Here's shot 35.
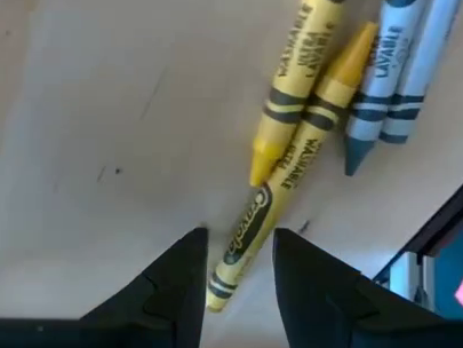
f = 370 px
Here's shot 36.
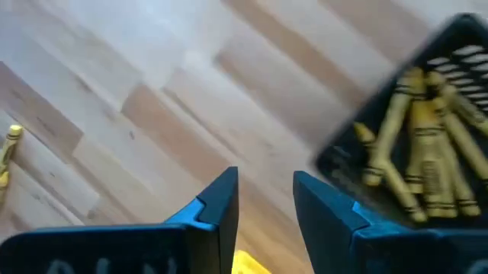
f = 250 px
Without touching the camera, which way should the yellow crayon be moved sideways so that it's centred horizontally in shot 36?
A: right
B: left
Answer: B
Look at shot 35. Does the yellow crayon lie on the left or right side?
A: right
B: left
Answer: A
